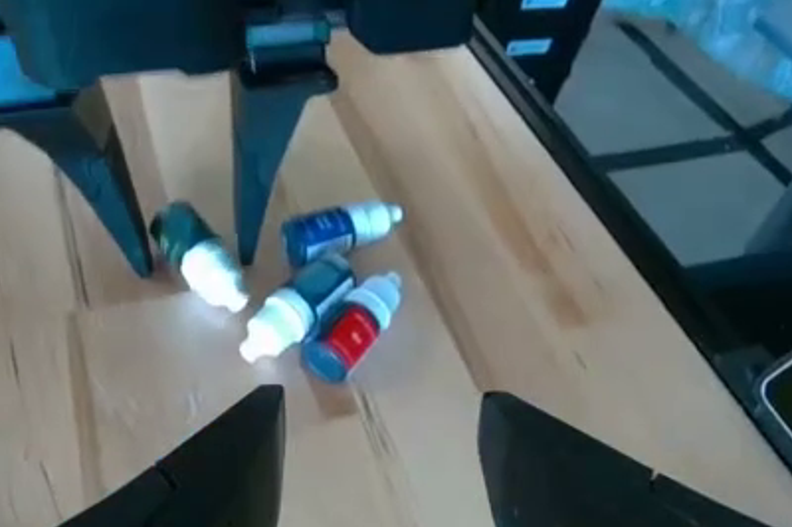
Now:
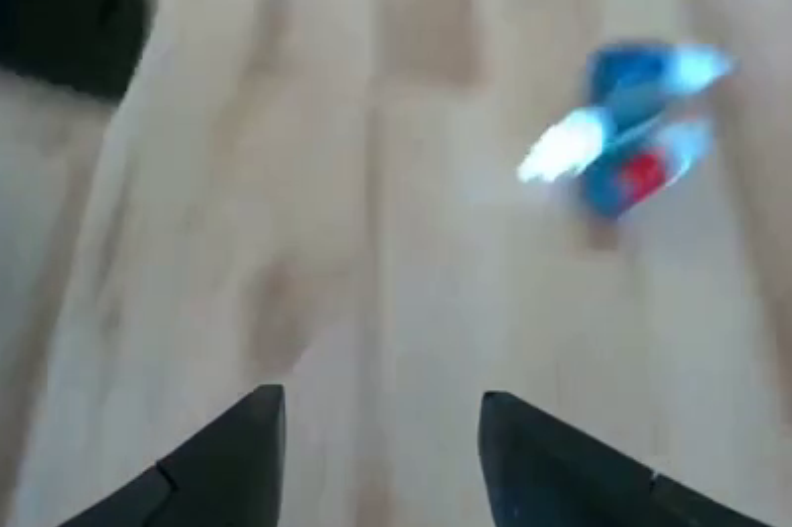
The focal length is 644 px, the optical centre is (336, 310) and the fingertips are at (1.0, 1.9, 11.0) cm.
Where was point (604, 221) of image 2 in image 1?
[331, 386]
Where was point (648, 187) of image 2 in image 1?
[360, 346]
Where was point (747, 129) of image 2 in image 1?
[435, 263]
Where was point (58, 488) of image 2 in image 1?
out of view
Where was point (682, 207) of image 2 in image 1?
[398, 347]
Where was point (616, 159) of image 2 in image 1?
[322, 324]
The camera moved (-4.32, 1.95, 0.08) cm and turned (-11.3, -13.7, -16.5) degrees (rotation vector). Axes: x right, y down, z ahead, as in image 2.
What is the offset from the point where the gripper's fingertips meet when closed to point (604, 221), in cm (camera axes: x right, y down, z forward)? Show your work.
Match in image 1: (331, 386)
Lens distortion: small
Corrected for the turn = (331, 386) rotated by (11.3, 13.7, 16.5) degrees = (482, 278)
Parallax in x = 482 - 604 = -122 px
Pixels from centre = 482 - 336 = 146 px
Depth = (focal length * move right - pixels from centre * move ahead) / parallax = (644 * (-4.32) - 146 * 0.08) / (-122) = (-2782.08 - 11.68) / (-122) = -2793.76 / (-122) = 22.9 cm
Right of the camera = (x - centre x) * depth / focal length = (604 - 336) * 22.9 / 644 = 9.5 cm
Down from the camera = (y - centre y) * depth / focal length = (221 - 310) * 22.9 / 644 = -3.2 cm
From the fingertips = (right, down, depth) - fingertips = (9.5, -3.2, 22.9) - (1.0, 1.9, 11.0) = (8.5, -5.1, 11.9) cm
Would closing now pinch that exact spot? no
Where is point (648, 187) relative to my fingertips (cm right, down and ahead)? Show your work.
Match in image 1: (360, 346)
Lens distortion: small
Corrected for the turn = (360, 346) rotated by (11.3, 13.7, 16.5) degrees = (525, 247)
Parallax in x = 525 - 648 = -123 px
Pixels from centre = 525 - 336 = 189 px
Depth = (focal length * move right - pixels from centre * move ahead) / parallax = (644 * (-4.32) - 189 * 0.08) / (-123) = (-2782.08 - 15.12) / (-123) = -2797.2 / (-123) = 22.7 cm
Right of the camera = (x - centre x) * depth / focal length = (648 - 336) * 22.7 / 644 = 11.0 cm
Down from the camera = (y - centre y) * depth / focal length = (187 - 310) * 22.7 / 644 = -4.3 cm
From the fingertips = (right, down, depth) - fingertips = (11.0, -4.3, 22.7) - (1.0, 1.9, 11.0) = (10.0, -6.2, 11.7) cm
Would closing now pinch that exact spot? no
